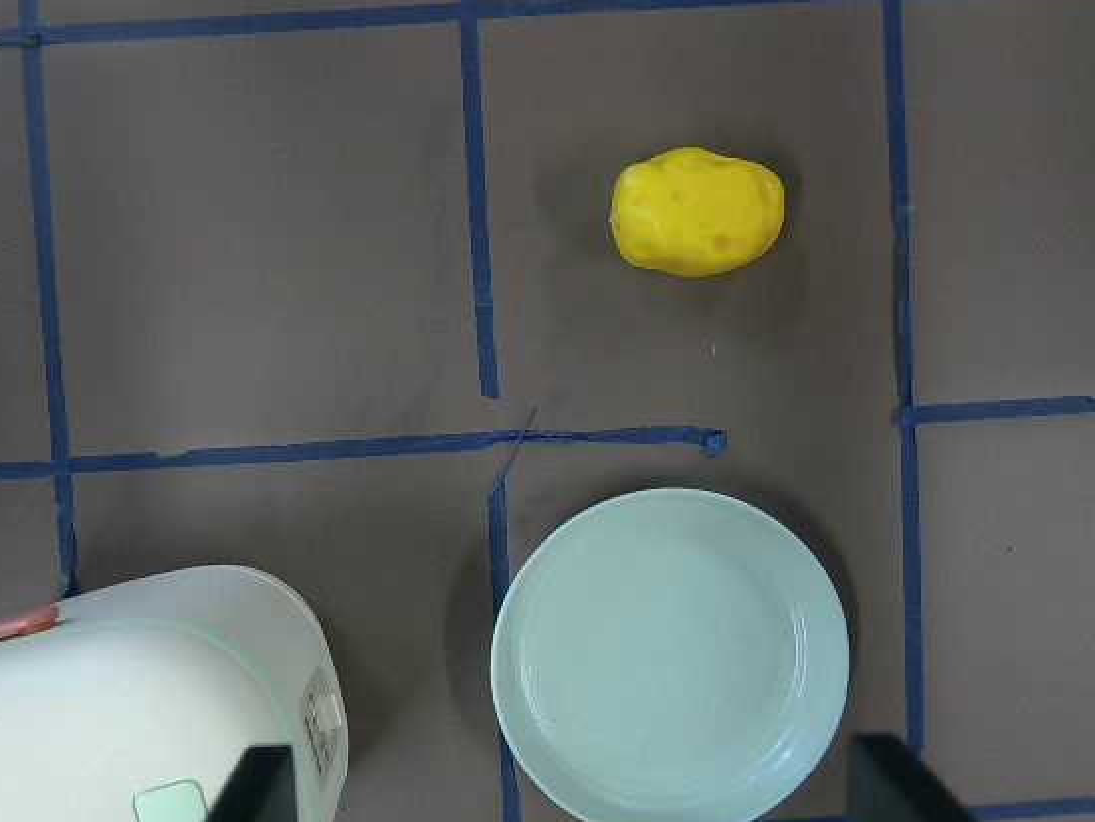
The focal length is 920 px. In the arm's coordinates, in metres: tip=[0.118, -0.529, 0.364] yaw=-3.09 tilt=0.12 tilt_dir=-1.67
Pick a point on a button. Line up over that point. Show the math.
Button: pixel (173, 809)
Where the gripper would land: (510, 530)
Gap right in the picture ≈ -0.133 m
Gap up in the picture ≈ -0.080 m
Picture right, in the arm's axes = (cos(yaw), sin(yaw)) = (cos(-3.09), sin(-3.09)) = (-0.999, -0.052)
Picture up, in the arm's axes = (-sin(yaw), cos(yaw)) = (0.052, -0.999)
Move = gap right × picture right + gap up × picture up = -0.133 × (-0.999, -0.052) + (-0.080) × (0.052, -0.999) = (0.129, 0.087) m
New position = tip + move = (0.118, -0.529) + (0.129, 0.087) = (0.247, -0.442) m
Length of the move = √(0.129² + 0.087²) = 0.156 m
Lined up before moving (within 0.02 m)? 0.156 ≥ 0.02, so no
